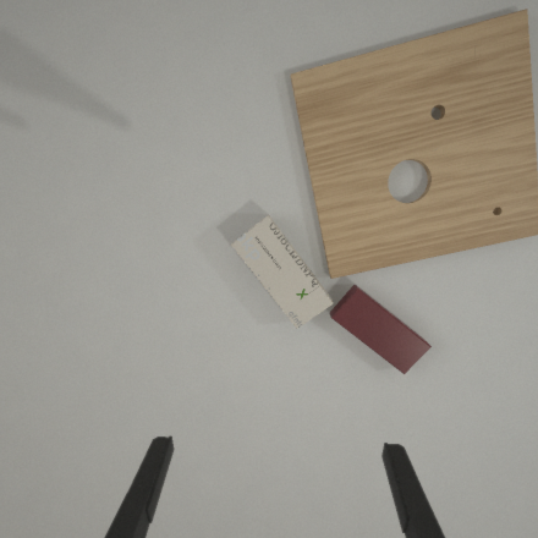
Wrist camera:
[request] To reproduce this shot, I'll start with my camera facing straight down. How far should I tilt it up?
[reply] 11°
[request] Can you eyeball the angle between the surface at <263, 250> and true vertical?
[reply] 90°
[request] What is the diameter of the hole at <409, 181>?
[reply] 3 centimetres
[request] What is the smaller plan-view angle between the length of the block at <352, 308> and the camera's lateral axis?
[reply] 38°
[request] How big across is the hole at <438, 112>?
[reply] 1 centimetre
